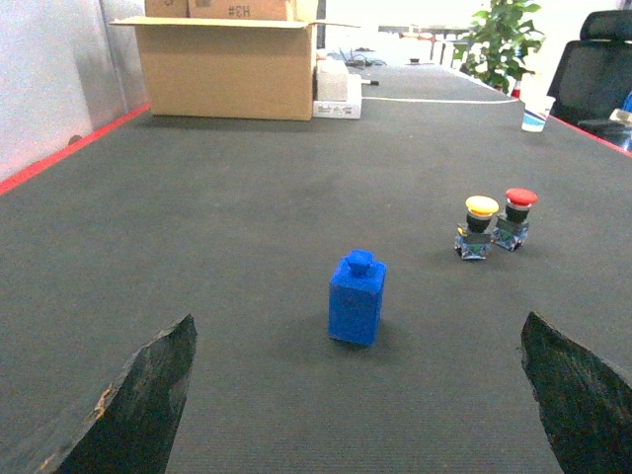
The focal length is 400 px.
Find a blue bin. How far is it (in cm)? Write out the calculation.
Position in the image: (356, 285)
Endpoints: (330, 292), (381, 300)
Size in pixels = sqrt((381 - 330)^2 + (300 - 292)^2) = 52 px
Real size ≈ 4.7 cm
Depth = focal length * real size / size in pixels = 400 * 4.7 / 52 = 36.2 cm
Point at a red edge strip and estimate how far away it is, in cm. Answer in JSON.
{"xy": [38, 167], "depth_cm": 80.4}
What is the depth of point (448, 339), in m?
0.407
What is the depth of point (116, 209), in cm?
64.3
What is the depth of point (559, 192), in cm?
75.4
